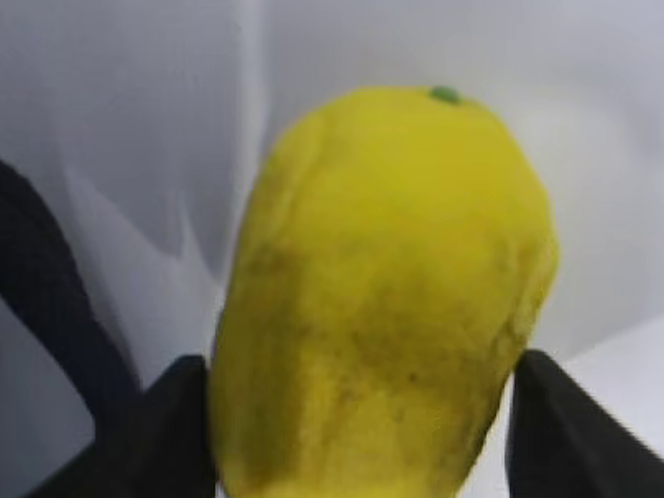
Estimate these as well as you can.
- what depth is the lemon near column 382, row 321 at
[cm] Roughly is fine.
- The lemon near column 382, row 321 sits about 10 centimeters away.
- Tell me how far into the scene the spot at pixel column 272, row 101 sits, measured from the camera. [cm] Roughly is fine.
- About 14 centimeters.
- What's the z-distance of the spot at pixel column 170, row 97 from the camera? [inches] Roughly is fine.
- About 6 inches.
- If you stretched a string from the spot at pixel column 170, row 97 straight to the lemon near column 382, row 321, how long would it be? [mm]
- Best guess: 65 millimeters.
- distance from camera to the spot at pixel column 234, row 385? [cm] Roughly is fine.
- I'd say 11 centimeters.
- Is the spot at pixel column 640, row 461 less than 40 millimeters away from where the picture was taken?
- nope
